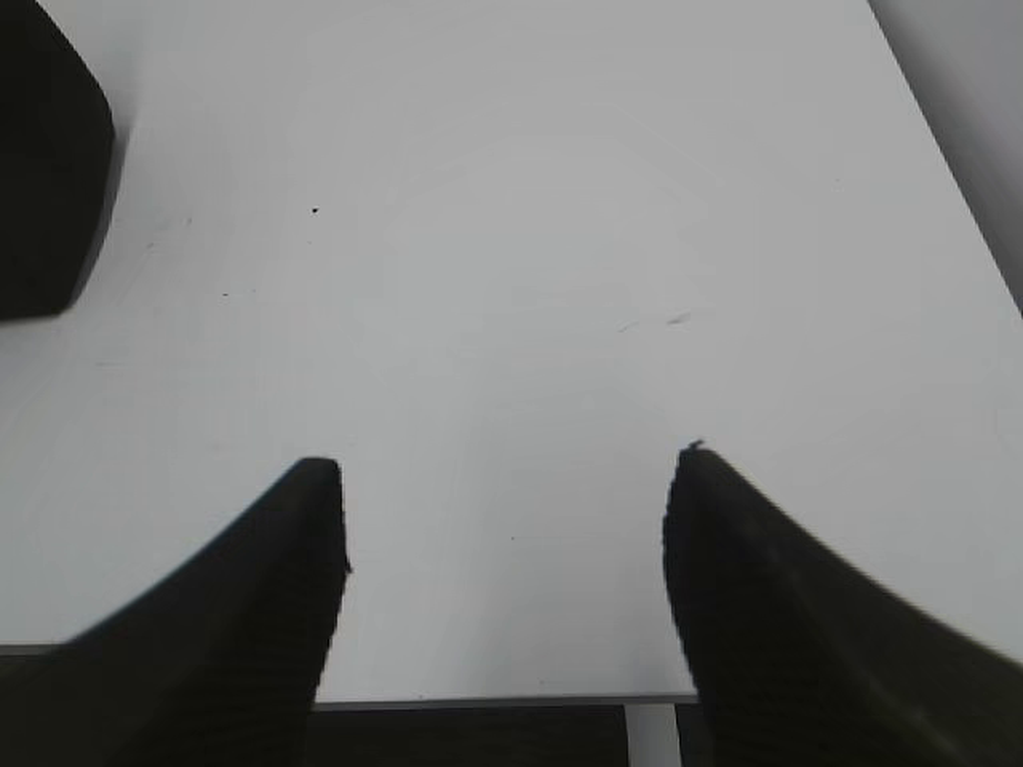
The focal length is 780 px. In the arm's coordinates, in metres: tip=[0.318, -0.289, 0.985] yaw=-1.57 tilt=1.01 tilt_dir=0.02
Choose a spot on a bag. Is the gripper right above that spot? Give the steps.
Bag: pixel (50, 158)
Going straight down, the gripper lands at: (515, 736)
Gap right in the picture: about -0.232 m
Gap up in the picture: about 0.264 m
Picture right, in the arm's axes = (cos(yaw), sin(yaw)) = (cos(-1.57), sin(-1.57)) = (0.001, -1.000)
Picture up, in the arm's axes = (-sin(yaw), cos(yaw)) = (1.000, 0.001)
Move = gap right * picture right + gap up * picture up = -0.232 * (0.001, -1.000) + 0.264 * (1.000, 0.001) = (0.264, 0.232) m
New position = tip + move = (0.318, -0.289) + (0.264, 0.232) = (0.582, -0.057) m
Distance to move = sqrt(0.264^2 + 0.232^2) = 0.351 m
Lined up (within 0.02 m)? 0.351 >= 0.02, so no
